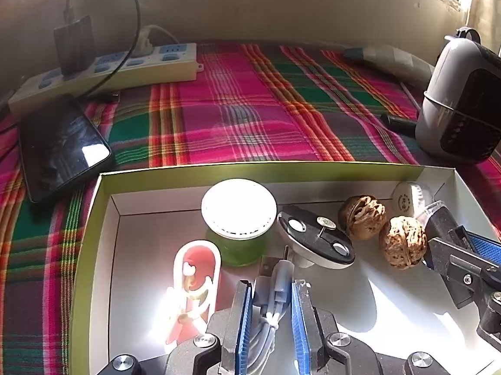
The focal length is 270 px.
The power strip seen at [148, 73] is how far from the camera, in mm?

Roughly 237 millimetres.

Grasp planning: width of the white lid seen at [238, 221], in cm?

I'd put it at 3.5 centimetres.

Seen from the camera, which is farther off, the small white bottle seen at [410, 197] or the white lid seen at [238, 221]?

That would be the small white bottle.

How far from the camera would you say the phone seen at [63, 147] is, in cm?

16.4 centimetres.

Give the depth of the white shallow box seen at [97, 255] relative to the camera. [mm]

110 millimetres or so.

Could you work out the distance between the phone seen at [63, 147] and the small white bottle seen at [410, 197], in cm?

Roughly 26.6 centimetres.

